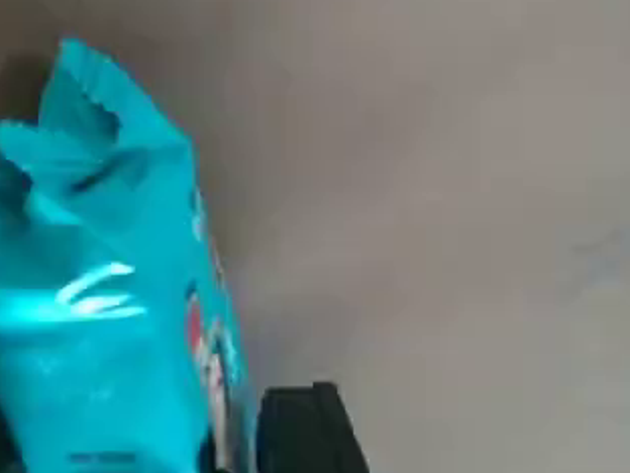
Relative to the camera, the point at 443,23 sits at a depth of 17.7 cm.
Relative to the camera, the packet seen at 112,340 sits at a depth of 11.7 cm.
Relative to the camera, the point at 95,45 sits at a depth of 14.4 cm.
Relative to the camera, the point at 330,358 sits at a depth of 20.2 cm.
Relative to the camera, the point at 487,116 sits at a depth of 19.3 cm.
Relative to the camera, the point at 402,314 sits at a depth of 20.7 cm.
